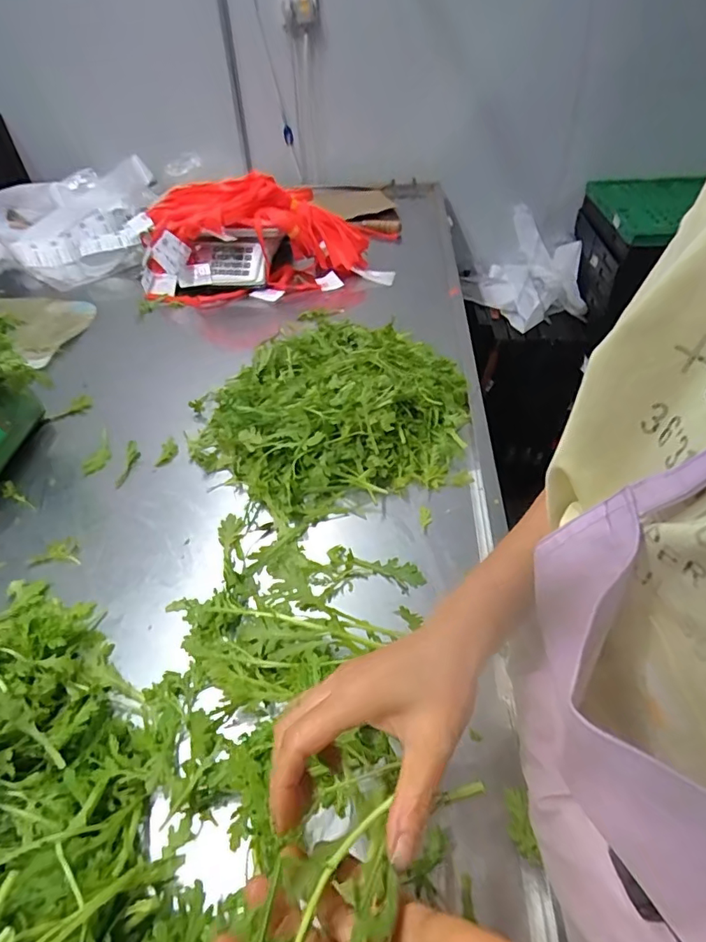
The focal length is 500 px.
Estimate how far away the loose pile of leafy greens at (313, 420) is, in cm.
67.3
